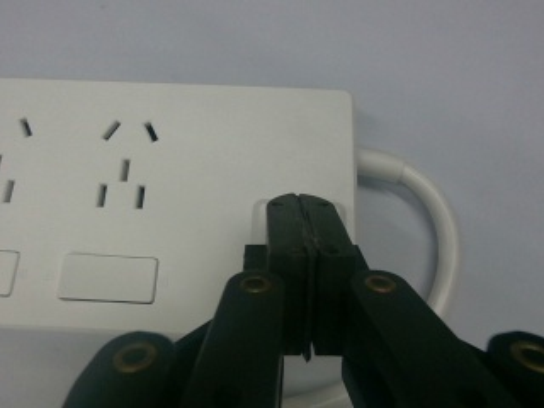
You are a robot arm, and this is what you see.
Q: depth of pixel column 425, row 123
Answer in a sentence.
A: In camera coordinates, pixel column 425, row 123 has a depth of 15.5 centimeters.
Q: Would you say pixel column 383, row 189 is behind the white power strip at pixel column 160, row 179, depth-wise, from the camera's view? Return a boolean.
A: true
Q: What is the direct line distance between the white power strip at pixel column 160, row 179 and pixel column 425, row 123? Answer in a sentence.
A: The actual distance between the white power strip at pixel column 160, row 179 and pixel column 425, row 123 is close to 10.9 centimeters.
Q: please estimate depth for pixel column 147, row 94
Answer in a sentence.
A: In this image, the depth of pixel column 147, row 94 is roughly 13.1 centimeters.
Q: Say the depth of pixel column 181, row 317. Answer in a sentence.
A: From the look of it, pixel column 181, row 317 is 11.0 centimeters from the camera.
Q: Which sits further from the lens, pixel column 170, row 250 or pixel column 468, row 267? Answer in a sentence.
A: From the camera's viewpoint, the farther of pixel column 468, row 267 and pixel column 170, row 250 is pixel column 468, row 267.
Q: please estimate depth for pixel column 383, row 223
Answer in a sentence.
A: Pixel column 383, row 223 has a depth from the camera of 14.3 centimeters.
